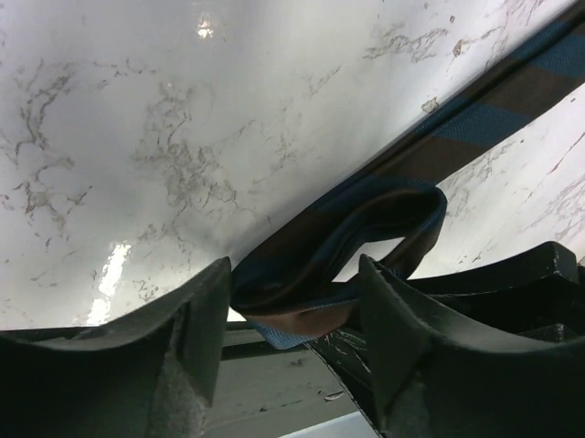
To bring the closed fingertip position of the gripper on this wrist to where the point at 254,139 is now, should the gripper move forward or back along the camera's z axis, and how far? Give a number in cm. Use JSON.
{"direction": "back", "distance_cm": 2.0}

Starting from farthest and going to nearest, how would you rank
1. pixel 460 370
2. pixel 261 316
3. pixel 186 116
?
1. pixel 261 316
2. pixel 186 116
3. pixel 460 370

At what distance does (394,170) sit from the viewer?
6.51 inches

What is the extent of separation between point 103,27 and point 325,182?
99 mm

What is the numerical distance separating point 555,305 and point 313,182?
0.340 feet

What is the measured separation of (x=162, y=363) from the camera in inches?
2.88

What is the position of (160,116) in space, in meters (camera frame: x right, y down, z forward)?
(-0.042, -0.032, 0.108)

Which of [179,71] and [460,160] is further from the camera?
[460,160]

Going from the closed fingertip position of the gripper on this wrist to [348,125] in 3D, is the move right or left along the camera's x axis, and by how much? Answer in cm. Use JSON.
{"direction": "right", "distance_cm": 2.3}

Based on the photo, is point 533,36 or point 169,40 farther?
point 533,36

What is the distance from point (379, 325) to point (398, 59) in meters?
0.10

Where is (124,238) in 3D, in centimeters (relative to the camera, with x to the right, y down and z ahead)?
(-6.2, 0.7, 12.8)

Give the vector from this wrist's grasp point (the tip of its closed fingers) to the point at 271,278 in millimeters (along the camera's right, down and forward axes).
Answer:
(-10, 8, 15)

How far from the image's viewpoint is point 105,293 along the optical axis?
5.43 inches

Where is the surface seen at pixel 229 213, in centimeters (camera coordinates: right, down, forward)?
(-2.7, -0.3, 14.4)

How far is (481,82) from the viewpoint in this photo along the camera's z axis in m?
0.17

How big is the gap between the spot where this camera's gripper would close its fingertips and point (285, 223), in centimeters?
2.2

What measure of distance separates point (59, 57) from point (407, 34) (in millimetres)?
114

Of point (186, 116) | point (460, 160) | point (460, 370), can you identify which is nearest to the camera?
point (460, 370)

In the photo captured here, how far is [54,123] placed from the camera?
3.78 inches

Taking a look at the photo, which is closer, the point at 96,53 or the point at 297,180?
the point at 96,53

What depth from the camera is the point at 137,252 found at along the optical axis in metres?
0.13

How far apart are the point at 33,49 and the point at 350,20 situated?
92mm

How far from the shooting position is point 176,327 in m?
0.08

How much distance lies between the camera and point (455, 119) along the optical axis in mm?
164

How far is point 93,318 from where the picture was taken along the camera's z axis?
5.60 inches

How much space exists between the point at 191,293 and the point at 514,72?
0.573 feet
